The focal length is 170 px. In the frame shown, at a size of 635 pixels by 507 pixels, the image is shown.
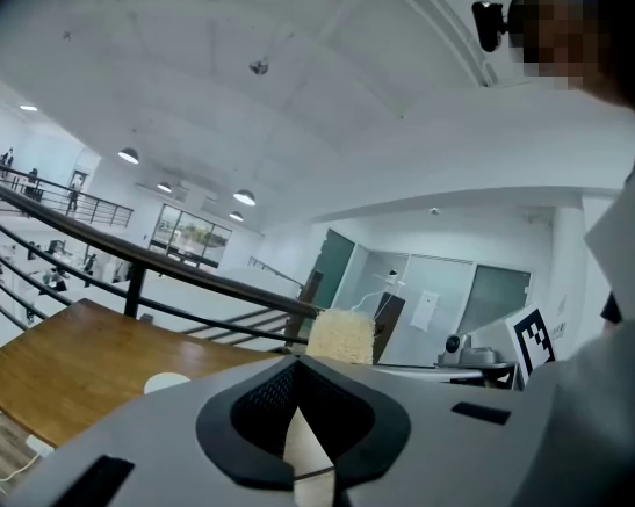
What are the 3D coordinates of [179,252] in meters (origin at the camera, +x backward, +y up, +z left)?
(-5.276, 0.125, 4.990)

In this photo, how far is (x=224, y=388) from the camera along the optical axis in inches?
2.15

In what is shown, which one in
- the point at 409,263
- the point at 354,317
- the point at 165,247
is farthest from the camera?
the point at 165,247

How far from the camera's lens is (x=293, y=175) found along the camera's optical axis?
445.3 centimetres

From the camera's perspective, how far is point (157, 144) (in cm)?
352.2

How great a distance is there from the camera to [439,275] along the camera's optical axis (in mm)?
3006

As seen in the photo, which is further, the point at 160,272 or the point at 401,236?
the point at 401,236

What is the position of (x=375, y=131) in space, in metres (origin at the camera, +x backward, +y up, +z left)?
(-2.452, 1.897, -0.933)

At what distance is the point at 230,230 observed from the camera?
6.01 meters

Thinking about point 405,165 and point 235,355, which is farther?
point 405,165

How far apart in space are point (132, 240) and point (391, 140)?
829.2 cm

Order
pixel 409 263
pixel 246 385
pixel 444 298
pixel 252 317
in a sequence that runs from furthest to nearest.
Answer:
1. pixel 409 263
2. pixel 444 298
3. pixel 252 317
4. pixel 246 385

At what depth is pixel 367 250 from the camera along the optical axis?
182.47 inches

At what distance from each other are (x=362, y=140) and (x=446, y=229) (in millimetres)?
2242

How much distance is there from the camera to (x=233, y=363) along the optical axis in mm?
593

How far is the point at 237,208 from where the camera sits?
6.15 meters

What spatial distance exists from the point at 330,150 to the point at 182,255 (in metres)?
5.91

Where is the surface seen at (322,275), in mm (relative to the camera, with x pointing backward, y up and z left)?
(-2766, -348, -76)

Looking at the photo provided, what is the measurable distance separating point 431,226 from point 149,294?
15.884ft

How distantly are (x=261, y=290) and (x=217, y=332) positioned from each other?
5.907 feet

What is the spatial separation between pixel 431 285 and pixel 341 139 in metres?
3.19

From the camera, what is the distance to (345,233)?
431.5 cm

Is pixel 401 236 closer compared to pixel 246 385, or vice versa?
pixel 246 385
